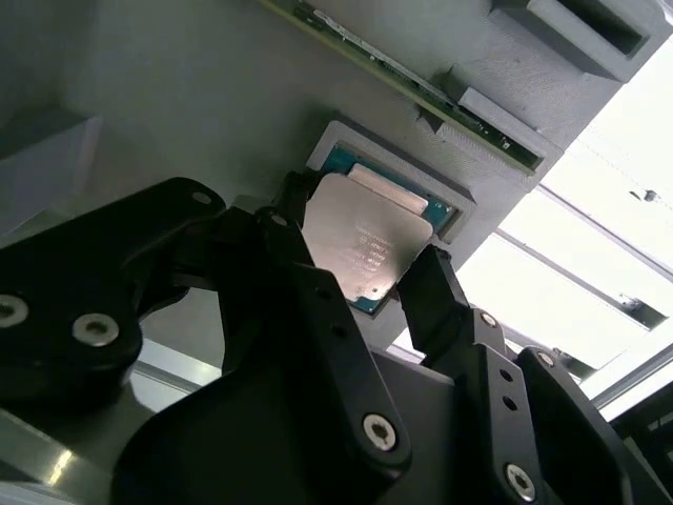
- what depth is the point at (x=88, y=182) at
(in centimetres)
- 15 centimetres
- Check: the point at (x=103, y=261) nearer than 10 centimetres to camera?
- yes
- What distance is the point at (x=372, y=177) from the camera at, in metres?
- 0.13 metres
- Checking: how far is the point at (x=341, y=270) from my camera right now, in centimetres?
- 15 centimetres
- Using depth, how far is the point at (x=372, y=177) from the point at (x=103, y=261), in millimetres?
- 85 millimetres
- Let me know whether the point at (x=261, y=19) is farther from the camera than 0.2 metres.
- no
